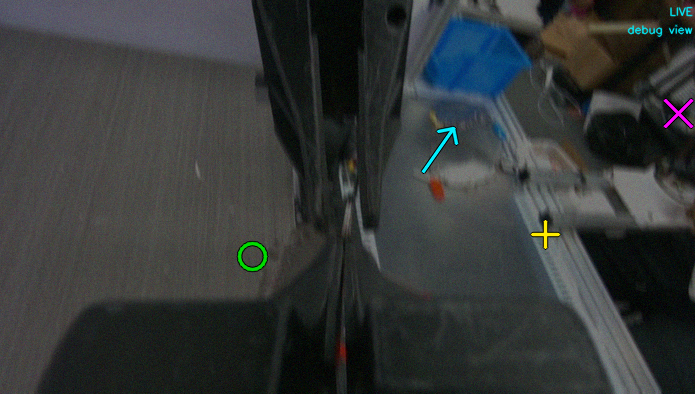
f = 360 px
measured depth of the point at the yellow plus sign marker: 70.5 cm
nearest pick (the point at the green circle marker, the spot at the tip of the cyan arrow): the point at the green circle marker
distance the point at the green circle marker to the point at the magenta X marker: 384.9 cm
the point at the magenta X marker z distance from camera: 291.9 cm
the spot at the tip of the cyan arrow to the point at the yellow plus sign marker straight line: 29.7 cm
